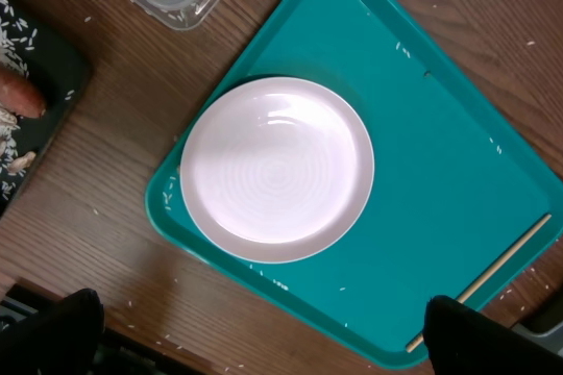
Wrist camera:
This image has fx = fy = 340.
What is the lateral distance, with direction, from the gripper tips to the tray at x=466, y=188?
[a] right by 22.4 cm
[b] left by 22.4 cm
[a] right by 22.4 cm
Tell me the horizontal and vertical moves to align the end effector with the carrot.
[a] left by 20.2 cm, then up by 3.0 cm
[b] right by 20.2 cm, then up by 3.0 cm
[c] left by 20.2 cm, then down by 3.0 cm
[d] right by 20.2 cm, then down by 3.0 cm
[a] left by 20.2 cm, then up by 3.0 cm
Along the approach vector, what's the offset from the TCP to the tray at x=466, y=188?
[a] 26.7 cm
[b] 15.5 cm
[c] 46.2 cm
[a] 26.7 cm
left or right of the gripper, the white dish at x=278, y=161?
[a] left
[b] right
[b] right
What's the approach distance from the fingertips to the carrot?
[a] 19.7 cm
[b] 12.4 cm
[c] 31.1 cm
[a] 19.7 cm
Along the gripper's pointing direction, how far is the fingertip plane from the white dish?
[a] 24.3 cm
[b] 43.5 cm
[a] 24.3 cm
